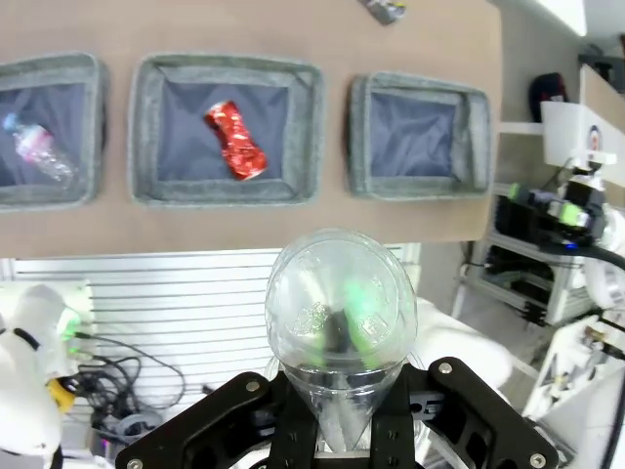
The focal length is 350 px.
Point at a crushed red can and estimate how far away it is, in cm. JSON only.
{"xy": [235, 142], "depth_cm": 51.3}
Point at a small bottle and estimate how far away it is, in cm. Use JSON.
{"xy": [37, 152], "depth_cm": 39.9}
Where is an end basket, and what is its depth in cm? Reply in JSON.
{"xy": [49, 194], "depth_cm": 45.6}
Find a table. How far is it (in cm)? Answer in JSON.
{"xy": [194, 24], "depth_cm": 47.7}
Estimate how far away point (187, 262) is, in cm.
71.4
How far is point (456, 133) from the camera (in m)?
0.68
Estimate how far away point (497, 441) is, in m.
0.07
